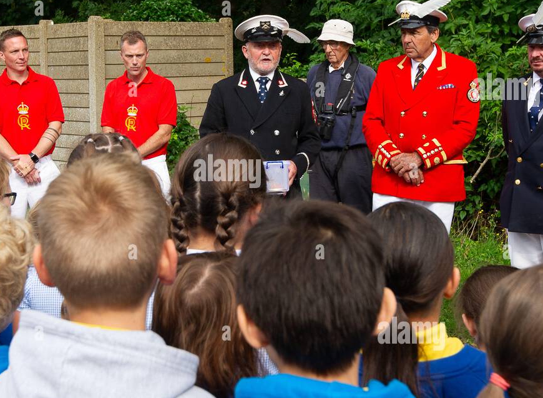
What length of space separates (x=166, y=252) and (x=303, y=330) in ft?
1.50

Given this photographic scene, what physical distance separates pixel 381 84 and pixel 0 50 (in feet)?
10.1

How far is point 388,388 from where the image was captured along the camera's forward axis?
1661 mm

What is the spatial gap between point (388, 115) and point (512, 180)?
0.93 m

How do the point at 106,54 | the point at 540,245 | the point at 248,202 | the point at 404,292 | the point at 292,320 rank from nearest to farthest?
the point at 292,320
the point at 404,292
the point at 248,202
the point at 540,245
the point at 106,54

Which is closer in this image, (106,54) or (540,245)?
(540,245)

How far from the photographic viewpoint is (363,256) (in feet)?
5.84

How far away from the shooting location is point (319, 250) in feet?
5.77

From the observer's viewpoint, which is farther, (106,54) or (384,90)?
(106,54)

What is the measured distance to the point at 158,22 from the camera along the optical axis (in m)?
11.0

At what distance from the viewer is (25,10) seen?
17.4 meters

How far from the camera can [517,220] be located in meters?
5.21

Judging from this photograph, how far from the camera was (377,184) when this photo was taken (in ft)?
18.8

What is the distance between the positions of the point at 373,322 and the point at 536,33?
3855mm

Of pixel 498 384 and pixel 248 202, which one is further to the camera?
pixel 248 202

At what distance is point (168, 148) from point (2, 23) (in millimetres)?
9209

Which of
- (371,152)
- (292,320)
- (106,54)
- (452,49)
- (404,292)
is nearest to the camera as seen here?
(292,320)

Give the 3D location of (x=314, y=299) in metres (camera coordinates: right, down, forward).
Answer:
(0.09, 0.21, 1.71)

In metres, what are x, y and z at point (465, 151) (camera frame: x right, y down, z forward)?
(1.85, -0.45, 7.95)

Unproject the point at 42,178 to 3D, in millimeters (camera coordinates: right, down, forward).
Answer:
(-1808, -163, 6400)

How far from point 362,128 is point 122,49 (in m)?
2.16

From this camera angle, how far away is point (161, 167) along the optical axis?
6669mm

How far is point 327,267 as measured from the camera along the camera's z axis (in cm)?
174
